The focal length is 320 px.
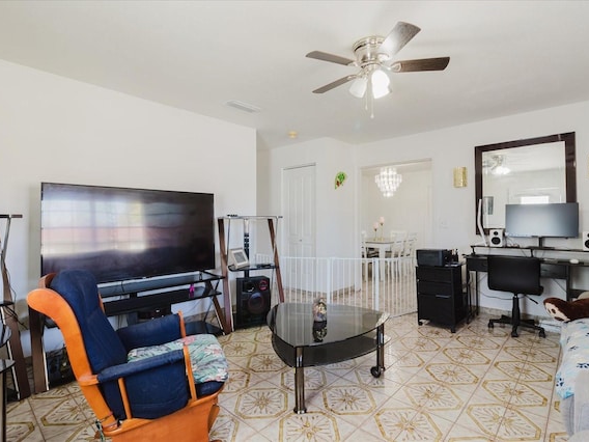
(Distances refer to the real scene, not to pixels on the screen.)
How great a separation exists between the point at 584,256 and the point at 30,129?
559 cm

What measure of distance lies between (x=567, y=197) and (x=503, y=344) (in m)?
1.84

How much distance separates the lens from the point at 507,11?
6.47ft

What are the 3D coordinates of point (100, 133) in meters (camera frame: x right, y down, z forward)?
(-1.89, -0.86, 3.14)

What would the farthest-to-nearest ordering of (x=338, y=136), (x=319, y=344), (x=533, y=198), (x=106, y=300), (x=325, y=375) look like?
(x=338, y=136) > (x=533, y=198) > (x=106, y=300) > (x=325, y=375) > (x=319, y=344)

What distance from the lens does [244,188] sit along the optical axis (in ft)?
14.2

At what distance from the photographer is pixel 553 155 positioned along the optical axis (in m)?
3.61

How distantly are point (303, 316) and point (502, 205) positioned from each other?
297 centimetres

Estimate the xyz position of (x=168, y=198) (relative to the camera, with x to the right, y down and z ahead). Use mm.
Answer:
(-1265, -225, 3218)

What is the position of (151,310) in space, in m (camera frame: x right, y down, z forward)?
(-1.29, 0.81, 2.91)

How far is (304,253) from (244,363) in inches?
108

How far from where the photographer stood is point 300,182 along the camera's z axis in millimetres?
5397

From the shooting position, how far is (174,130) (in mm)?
3664

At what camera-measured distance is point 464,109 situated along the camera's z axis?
145 inches

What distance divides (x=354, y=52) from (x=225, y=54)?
100cm

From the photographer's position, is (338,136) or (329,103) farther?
(338,136)

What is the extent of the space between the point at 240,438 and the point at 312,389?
26.3 inches

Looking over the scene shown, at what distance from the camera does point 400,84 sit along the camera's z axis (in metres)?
3.01

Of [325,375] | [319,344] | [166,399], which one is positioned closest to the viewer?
[166,399]

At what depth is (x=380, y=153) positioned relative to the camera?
5191 mm

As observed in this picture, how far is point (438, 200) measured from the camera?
4.50 m

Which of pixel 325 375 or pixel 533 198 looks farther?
pixel 533 198
